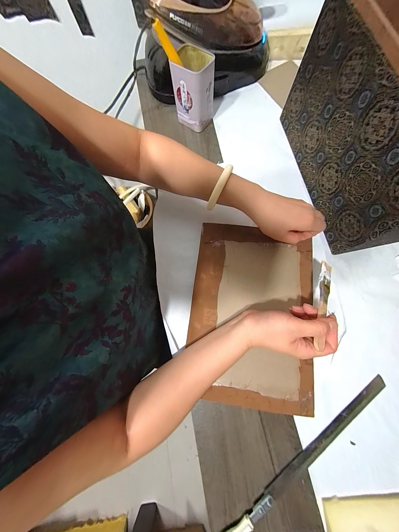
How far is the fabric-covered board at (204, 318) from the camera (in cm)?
32.7
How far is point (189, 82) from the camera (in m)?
0.346
